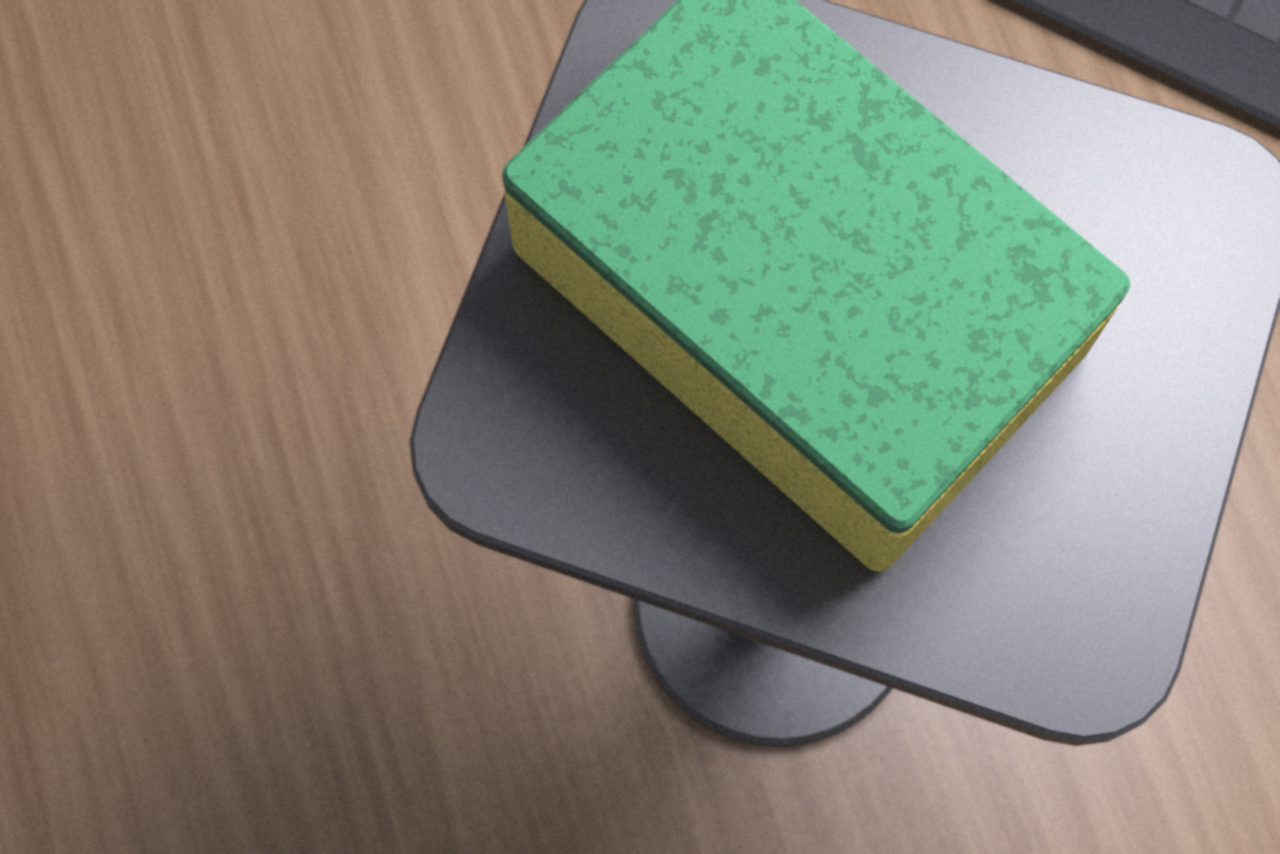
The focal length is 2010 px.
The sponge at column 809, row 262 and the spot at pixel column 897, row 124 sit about 0.03 meters from each other.
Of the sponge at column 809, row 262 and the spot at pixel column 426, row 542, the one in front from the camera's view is the sponge at column 809, row 262.
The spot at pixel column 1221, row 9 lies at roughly 0.70 meters from the camera.
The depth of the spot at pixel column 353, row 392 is 0.67 meters.
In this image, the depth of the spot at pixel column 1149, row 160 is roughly 0.40 meters.
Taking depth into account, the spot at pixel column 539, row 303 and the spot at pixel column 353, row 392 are 0.29 meters apart.
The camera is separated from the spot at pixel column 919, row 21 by 0.71 meters.
